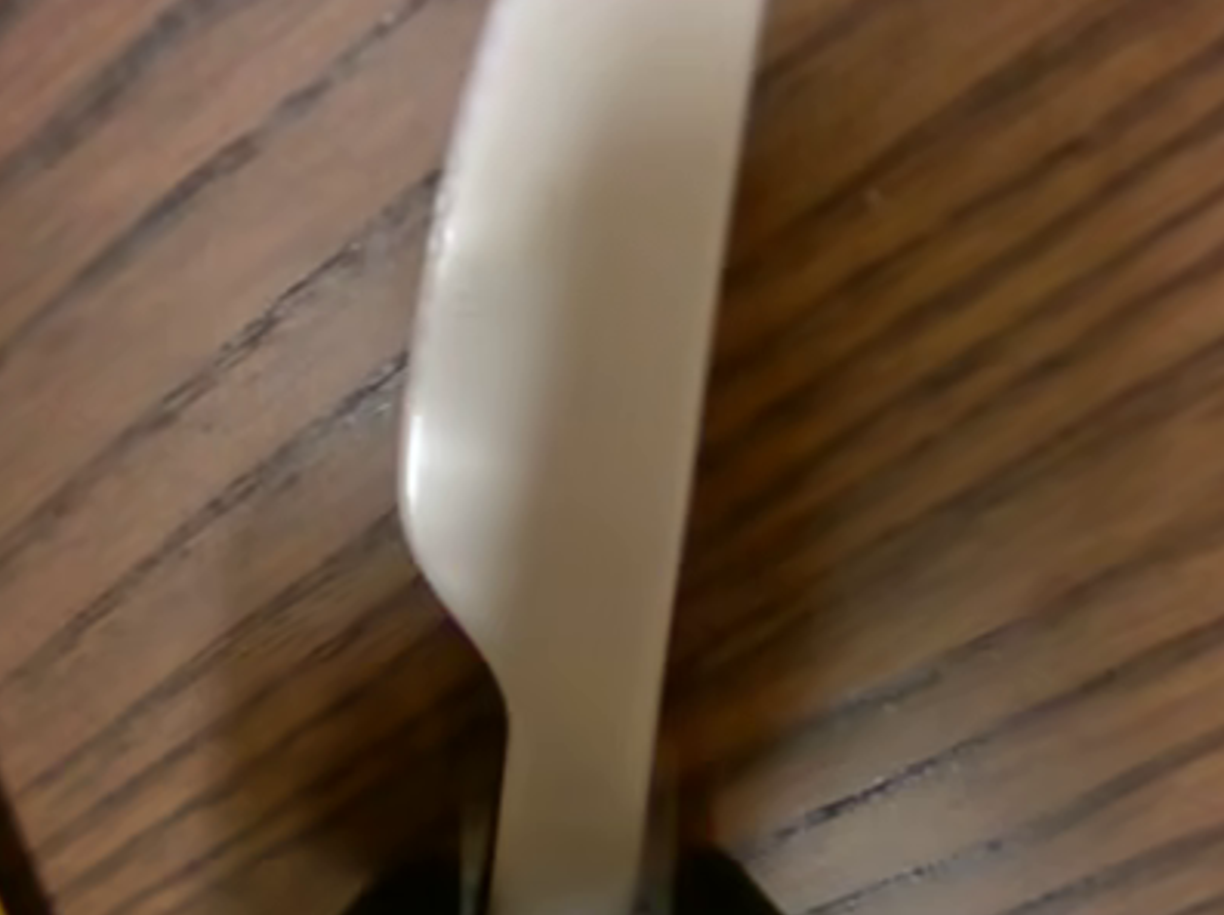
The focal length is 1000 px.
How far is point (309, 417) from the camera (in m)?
0.08
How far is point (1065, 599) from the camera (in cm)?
8.6
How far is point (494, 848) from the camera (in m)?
0.09
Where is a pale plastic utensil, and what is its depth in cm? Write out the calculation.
Position in the image: (581, 223)
Endpoints: (403, 499), (678, 534)
Apparent size = sqrt((678 - 403)^2 + (534 - 499)^2) = 277 px
Actual size: about 2.3 cm
Distance from the camera = focal length * actual size / apparent size = 1000 * 2.3 / 277 = 8.3 cm
